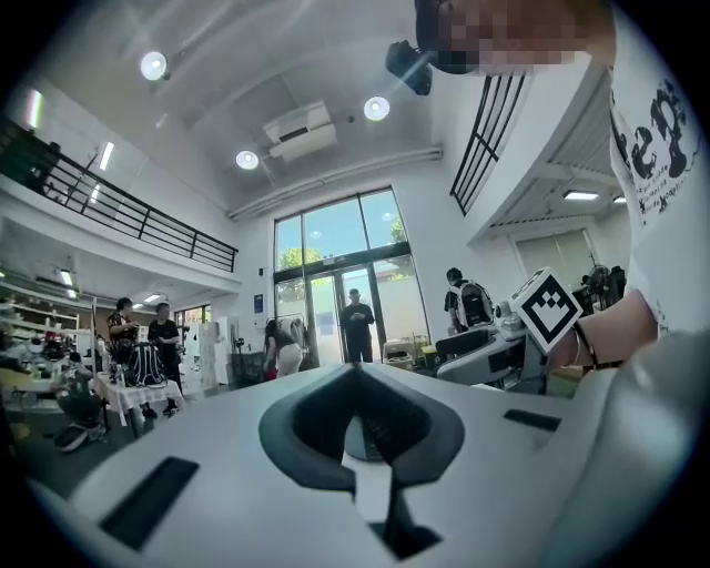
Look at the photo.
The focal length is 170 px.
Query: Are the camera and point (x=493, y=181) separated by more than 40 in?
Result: yep
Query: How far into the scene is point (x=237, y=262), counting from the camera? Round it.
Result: The camera is 5.20 m from point (x=237, y=262).
